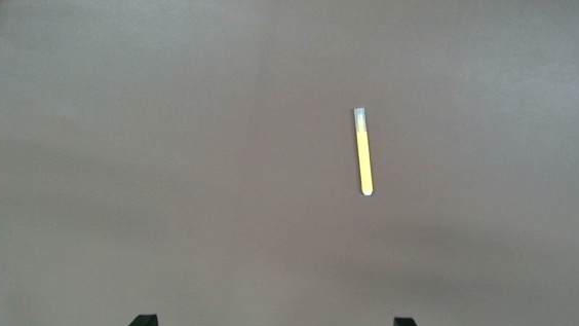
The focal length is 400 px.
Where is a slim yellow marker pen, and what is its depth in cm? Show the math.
Location: (359, 113)
Endpoints: (359, 108), (367, 195)
Apparent span = √((367 − 359)² + (195 − 108)²) = 87 px
Actual span ≈ 13.3 cm
Depth = focal length × actual span / apparent span = 400 × 13.3 / 87 = 61.1 cm
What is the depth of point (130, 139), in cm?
60.4
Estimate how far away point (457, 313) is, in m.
0.662
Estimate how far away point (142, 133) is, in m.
0.602
